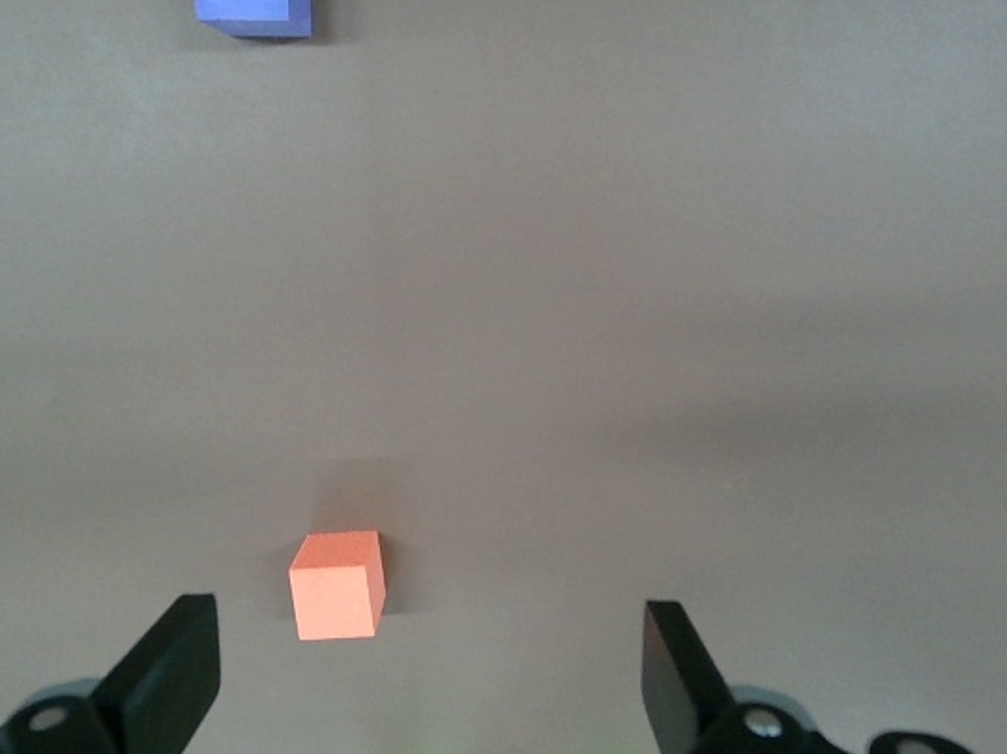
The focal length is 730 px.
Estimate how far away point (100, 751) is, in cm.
10.4
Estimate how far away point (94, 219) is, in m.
0.55
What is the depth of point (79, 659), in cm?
64.6
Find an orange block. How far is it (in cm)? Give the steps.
Pixel: (337, 580)
Edges: (334, 534), (339, 637)
Size in the image = sqrt((339 - 334)^2 + (637 - 534)^2) = 103 px
Real size ≈ 8.2 cm
Depth = focal length * real size / size in the image = 730 * 8.2 / 103 = 58.1 cm
